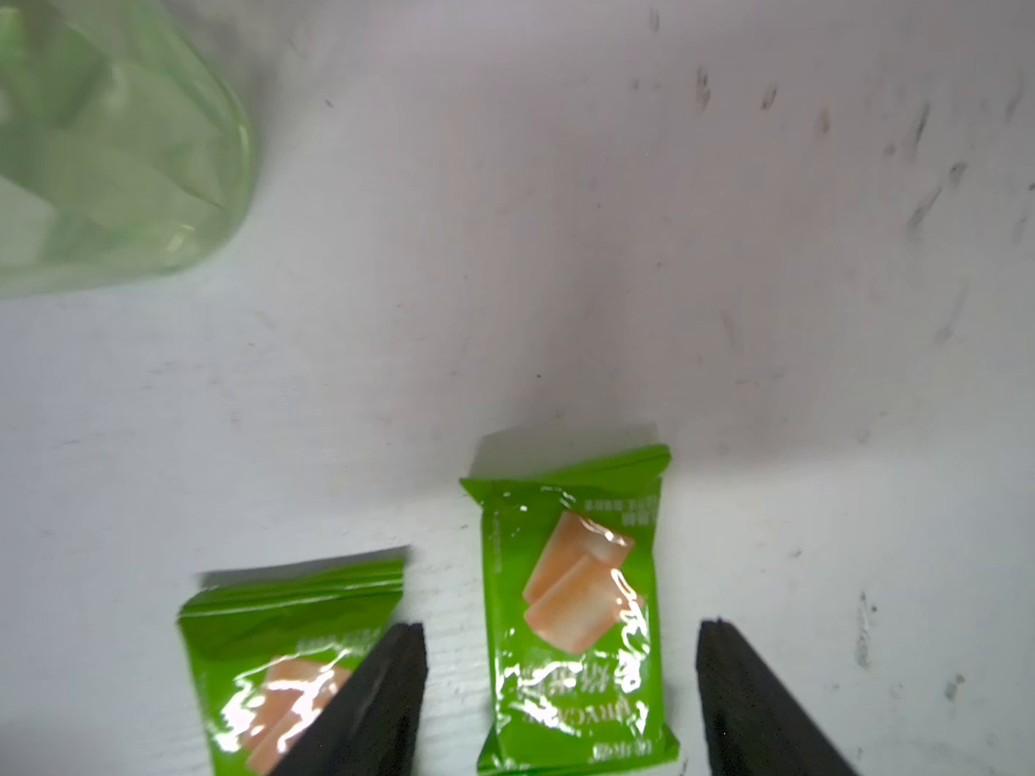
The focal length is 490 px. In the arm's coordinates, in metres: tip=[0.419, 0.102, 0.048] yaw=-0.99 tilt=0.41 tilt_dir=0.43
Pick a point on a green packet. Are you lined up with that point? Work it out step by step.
Green packet: pixel (571, 586)
Where the gripper would land: (552, 585)
Error right in the picture ≈ 0.004 m
Error up in the picture ≈ -0.001 m
Picture right, in the arm's axes = (cos(yaw), sin(yaw)) = (cos(-0.99), sin(-0.99)) = (0.549, -0.836)
Picture up, in the arm's axes = (-sin(yaw), cos(yaw)) = (0.836, 0.549)
Move = error right · picture right + error up · picture up = 0.004 · (0.549, -0.836) + (-0.001) · (0.836, 0.549) = (0.001, -0.004) m
New position = tip + move = (0.419, 0.102) + (0.001, -0.004) = (0.420, 0.098) m
Length of the move = √(0.001² + (-0.004)²) = 0.004 m
Lined up (within 0.02 m)? 0.004 < 0.02, so yes
